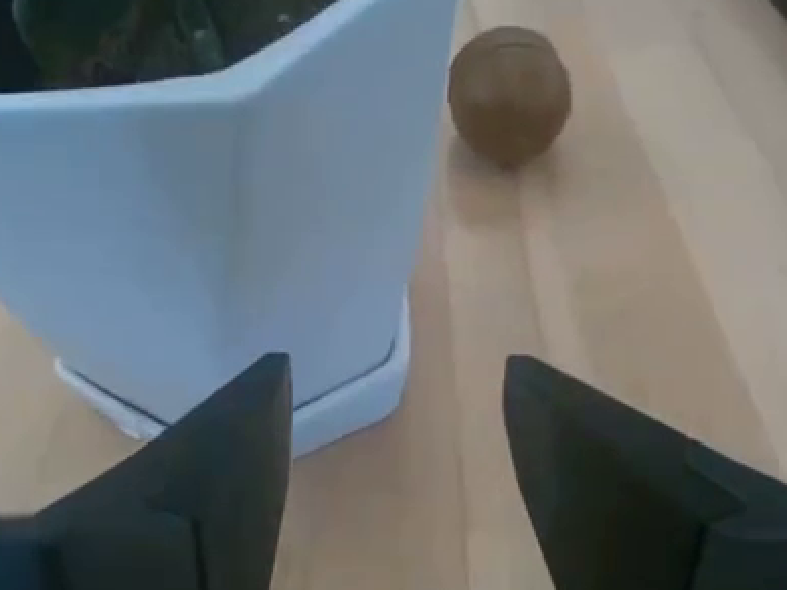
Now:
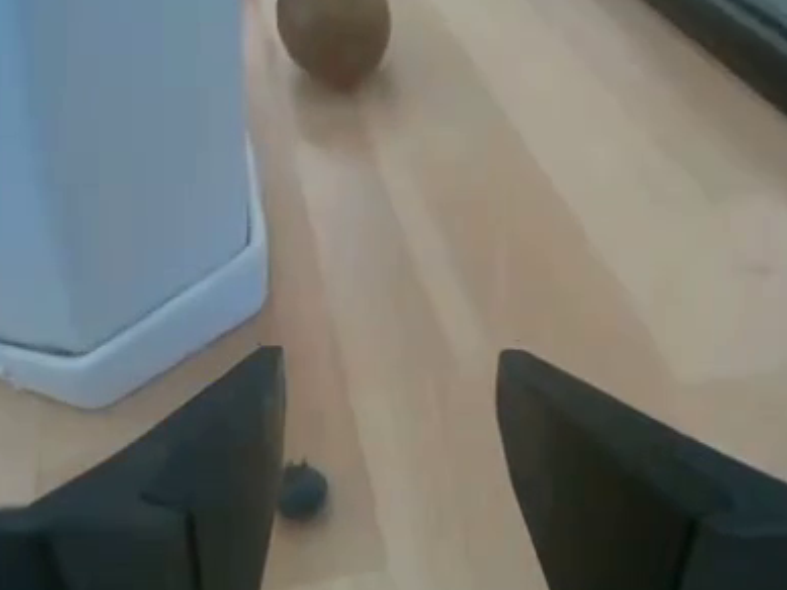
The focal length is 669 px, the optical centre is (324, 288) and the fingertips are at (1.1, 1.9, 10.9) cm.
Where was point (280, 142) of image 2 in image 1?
[433, 224]
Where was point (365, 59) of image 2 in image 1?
[536, 141]
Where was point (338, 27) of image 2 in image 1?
[514, 109]
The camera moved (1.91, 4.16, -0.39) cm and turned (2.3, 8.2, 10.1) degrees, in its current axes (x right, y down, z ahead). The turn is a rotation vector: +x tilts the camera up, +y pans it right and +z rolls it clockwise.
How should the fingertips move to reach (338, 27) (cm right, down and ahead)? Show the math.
Same point in image 1: (514, 109)
Lens distortion: small
Corrected for the turn = (514, 109) rotated by (-2.3, -8.2, -10.1) degrees = (383, 121)
Shift in y = 121 - 27 = 94 px
Pixels from centre = 121 - 288 = -167 px
Depth = (focal length · move down - pixels from centre · move ahead) / shift = (669 · 4.16 - (-167) · (-0.39)) / 94 = (2783.04 - 65.13) / 94 = 2717.91 / 94 = 28.9 cm
Right of the camera = (x - centre x) · depth / focal length = (338 - 324) · 28.9 / 669 = 0.6 cm
Down from the camera = (y - centre y) · depth / focal length = (27 - 288) · 28.9 / 669 = -11.3 cm
From the fingertips = (right, down, depth) - fingertips = (0.6, -11.3, 28.9) - (1.1, 1.9, 10.9) = (-0.5, -13.2, 18.0) cm
Between the fingers? no
